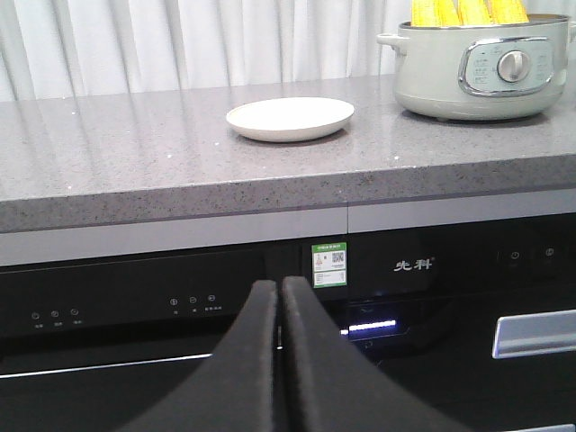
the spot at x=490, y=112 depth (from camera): 24.3 in
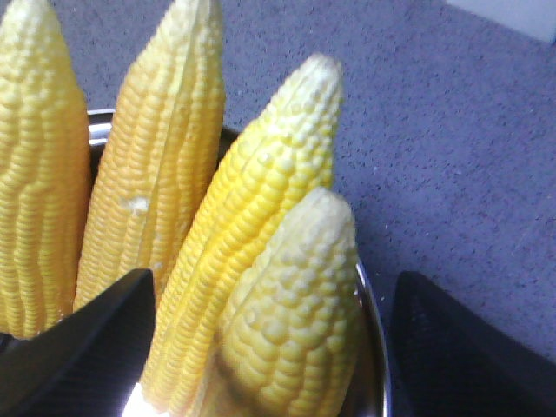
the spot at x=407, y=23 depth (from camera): 16.0 in
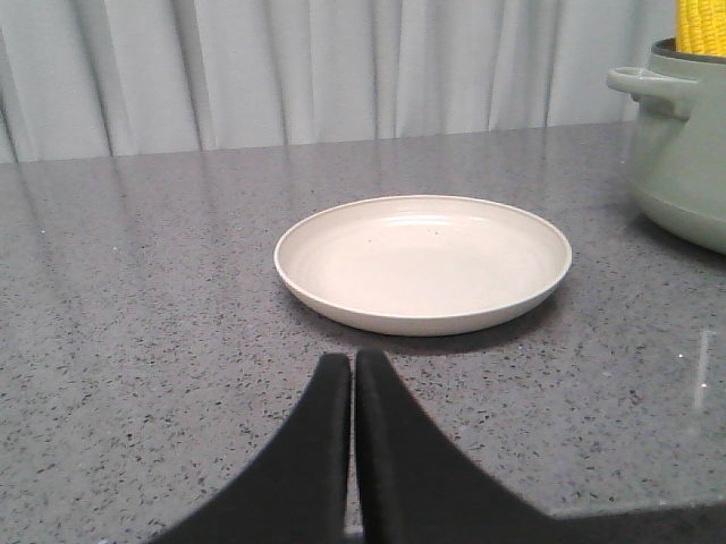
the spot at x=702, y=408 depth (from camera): 10.4 in
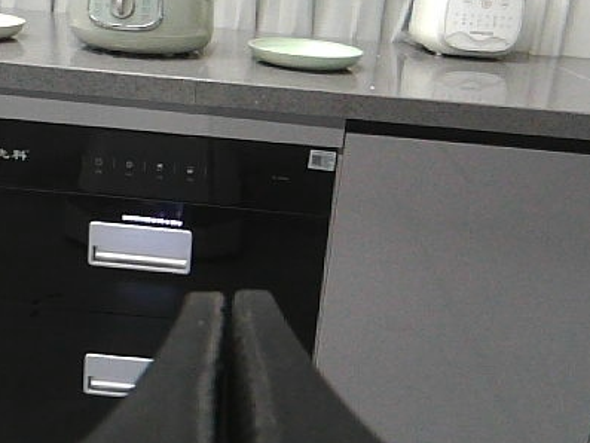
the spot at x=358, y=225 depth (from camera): 45.6 in
